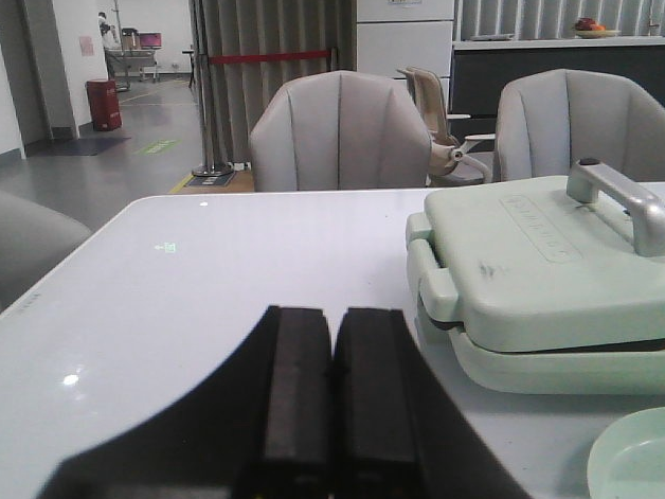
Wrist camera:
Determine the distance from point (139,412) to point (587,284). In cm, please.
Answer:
Approximately 34 cm.
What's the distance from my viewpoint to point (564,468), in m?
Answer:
Approximately 0.34 m.
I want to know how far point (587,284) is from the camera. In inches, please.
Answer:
Approximately 14 in.
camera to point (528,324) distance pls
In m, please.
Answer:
Approximately 0.35 m.
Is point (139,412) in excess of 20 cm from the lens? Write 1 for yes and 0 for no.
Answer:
1
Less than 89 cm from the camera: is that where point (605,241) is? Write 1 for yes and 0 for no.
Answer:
1
